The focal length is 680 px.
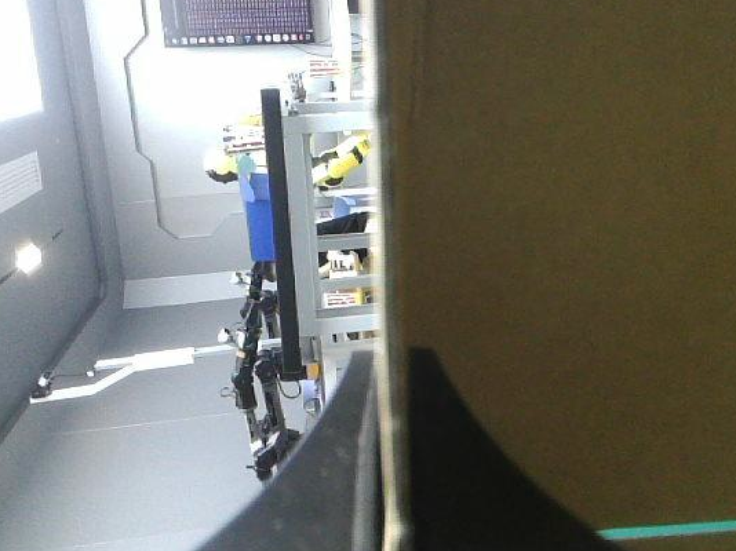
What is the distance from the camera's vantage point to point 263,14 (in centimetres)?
419.2

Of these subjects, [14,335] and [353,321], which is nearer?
[353,321]

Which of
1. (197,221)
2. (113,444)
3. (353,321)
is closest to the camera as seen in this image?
(353,321)

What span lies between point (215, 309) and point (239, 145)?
2.514 metres

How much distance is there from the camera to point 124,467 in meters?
3.312

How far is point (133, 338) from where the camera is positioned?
4.344m

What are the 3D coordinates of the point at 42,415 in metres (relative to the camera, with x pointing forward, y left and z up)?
(3.644, 1.665, -0.709)

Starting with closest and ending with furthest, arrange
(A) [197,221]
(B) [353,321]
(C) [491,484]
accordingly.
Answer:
(C) [491,484], (B) [353,321], (A) [197,221]

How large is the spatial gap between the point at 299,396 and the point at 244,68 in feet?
9.448

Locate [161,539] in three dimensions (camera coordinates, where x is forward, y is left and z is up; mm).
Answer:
(2955, 845, -1080)

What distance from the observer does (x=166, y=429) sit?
3.528 m

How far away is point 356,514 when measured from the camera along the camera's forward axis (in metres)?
0.073

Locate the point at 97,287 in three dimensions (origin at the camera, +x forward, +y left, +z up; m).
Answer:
(4.482, 1.738, -0.069)

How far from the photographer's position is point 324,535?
0.225 ft

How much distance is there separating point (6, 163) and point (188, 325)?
1.454 meters

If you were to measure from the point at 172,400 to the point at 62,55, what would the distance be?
7.106ft

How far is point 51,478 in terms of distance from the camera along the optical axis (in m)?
3.266

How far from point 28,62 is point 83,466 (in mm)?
2169

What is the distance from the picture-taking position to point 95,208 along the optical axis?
440.7 centimetres

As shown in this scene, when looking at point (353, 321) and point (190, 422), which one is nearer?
point (353, 321)

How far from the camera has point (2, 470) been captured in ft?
10.874

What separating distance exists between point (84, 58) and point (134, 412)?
2156 millimetres

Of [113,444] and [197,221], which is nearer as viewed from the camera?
[113,444]
